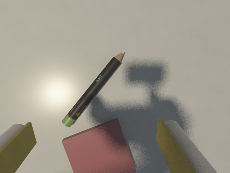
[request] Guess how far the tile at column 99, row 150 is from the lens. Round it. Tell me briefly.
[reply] About 18 centimetres.
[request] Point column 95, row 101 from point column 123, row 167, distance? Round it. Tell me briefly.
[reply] My estimate is 10 centimetres.
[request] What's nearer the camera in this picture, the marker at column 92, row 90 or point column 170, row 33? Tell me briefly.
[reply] Closer: the marker at column 92, row 90
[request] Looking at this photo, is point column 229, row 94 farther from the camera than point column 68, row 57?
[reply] Yes.
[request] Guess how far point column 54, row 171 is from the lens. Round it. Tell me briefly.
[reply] Estimated at 19 centimetres.
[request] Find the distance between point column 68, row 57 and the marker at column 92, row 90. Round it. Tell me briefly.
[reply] Estimated: 6 centimetres.
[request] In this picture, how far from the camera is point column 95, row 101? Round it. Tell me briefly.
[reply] I'd estimate 19 centimetres.
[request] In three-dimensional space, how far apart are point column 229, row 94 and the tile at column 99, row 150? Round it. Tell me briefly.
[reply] ~24 centimetres
